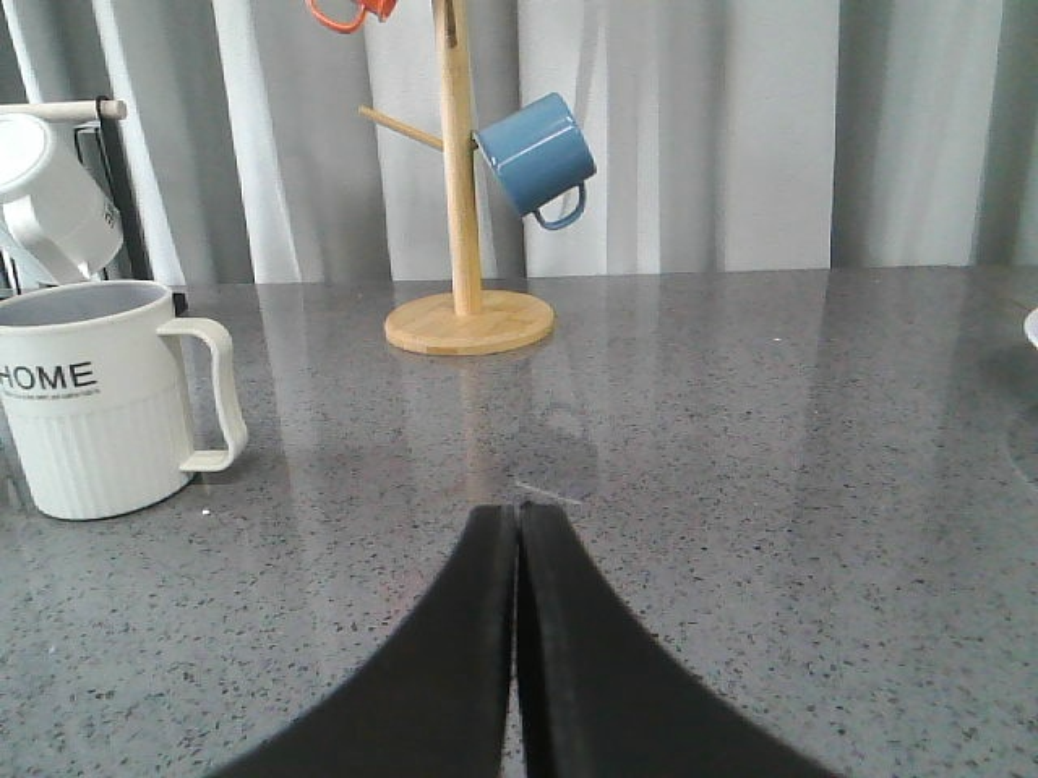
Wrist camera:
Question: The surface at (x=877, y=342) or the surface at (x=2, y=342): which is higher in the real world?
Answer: The surface at (x=2, y=342).

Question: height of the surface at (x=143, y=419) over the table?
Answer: 4.6 centimeters.

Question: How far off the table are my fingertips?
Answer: 12.3 centimeters.

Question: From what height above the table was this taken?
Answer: 19.6 centimeters.

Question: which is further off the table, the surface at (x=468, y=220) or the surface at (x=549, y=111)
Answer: The surface at (x=549, y=111).

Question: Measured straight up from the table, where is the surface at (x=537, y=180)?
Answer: 11.3 centimeters.

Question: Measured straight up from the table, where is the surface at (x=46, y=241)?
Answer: 9.4 centimeters.

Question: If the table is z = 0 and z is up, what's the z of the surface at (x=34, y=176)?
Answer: 13.5 centimeters.

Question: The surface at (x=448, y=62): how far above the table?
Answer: 19.1 centimeters.

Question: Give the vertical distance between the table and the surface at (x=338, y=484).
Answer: 0.0 centimeters.

